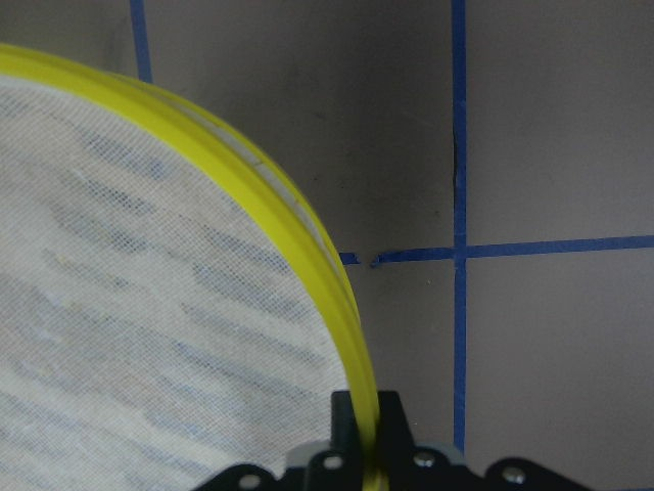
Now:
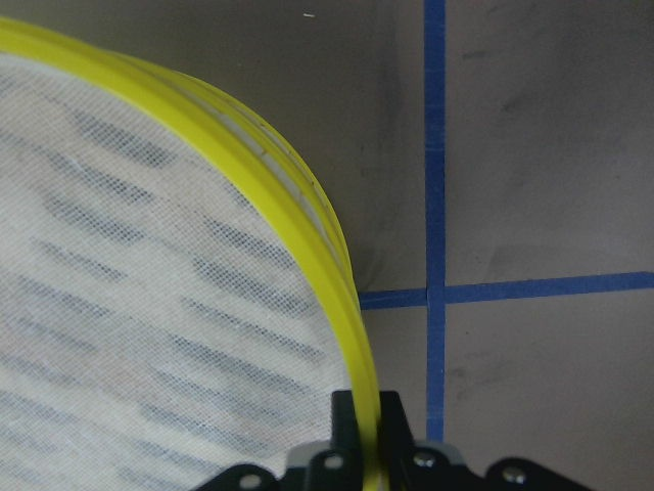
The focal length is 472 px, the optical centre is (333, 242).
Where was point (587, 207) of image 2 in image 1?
hidden
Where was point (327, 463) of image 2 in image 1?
on the gripper
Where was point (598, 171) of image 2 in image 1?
hidden
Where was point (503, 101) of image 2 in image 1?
hidden
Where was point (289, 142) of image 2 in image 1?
hidden
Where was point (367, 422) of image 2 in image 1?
moved
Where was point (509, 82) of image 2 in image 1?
hidden
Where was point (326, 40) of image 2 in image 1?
hidden
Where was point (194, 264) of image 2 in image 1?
moved
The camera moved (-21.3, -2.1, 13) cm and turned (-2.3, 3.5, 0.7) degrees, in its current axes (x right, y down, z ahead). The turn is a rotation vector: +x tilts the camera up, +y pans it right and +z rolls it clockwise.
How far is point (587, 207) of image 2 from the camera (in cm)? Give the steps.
Match in image 1: hidden, so can't triangulate
Depth ≈ 24.4 cm
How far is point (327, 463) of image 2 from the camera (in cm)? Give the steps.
Match in image 1: it moves with the camera, so can't triangulate
Depth ≈ 11.1 cm
